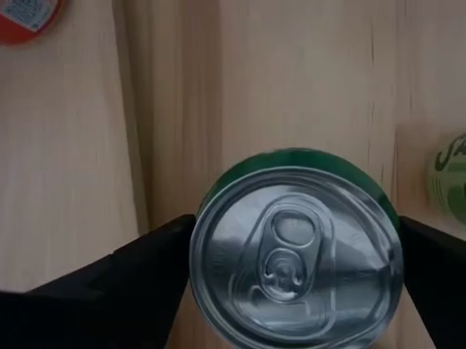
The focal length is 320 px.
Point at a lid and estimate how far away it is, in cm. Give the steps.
Pixel: (297, 250)
Endpoints: (190, 257), (401, 257)
Span in pixels = 401 − 190 = 211 px
Actual span ≈ 5.7 cm
Distance = focal length × actual span ÷ span in pixels = 320 × 5.7 ÷ 211 = 8.6 cm
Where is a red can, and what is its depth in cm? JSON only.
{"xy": [10, 22], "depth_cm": 14.9}
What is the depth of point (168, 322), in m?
0.085
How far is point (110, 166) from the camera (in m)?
0.164
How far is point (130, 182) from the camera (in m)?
0.164
